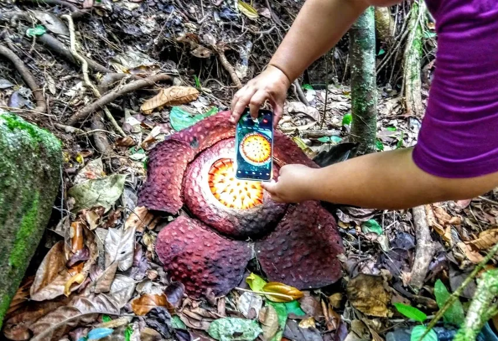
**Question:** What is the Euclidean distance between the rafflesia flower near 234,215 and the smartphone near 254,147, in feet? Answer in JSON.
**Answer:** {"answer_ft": 0.6}

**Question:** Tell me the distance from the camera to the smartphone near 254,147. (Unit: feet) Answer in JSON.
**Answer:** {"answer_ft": 4.5}

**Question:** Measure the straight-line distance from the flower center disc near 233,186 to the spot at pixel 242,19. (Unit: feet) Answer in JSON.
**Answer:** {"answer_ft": 2.9}

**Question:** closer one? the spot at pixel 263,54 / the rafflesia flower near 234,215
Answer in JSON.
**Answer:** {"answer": "rafflesia flower near 234,215"}

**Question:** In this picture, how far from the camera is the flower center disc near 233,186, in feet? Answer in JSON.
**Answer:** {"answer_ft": 4.8}

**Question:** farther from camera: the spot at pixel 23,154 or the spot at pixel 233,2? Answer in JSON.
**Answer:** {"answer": "spot at pixel 233,2"}

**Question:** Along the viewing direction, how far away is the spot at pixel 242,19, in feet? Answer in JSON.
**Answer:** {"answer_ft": 6.9}

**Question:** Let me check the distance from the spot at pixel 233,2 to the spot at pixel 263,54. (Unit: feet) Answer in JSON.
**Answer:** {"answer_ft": 0.8}

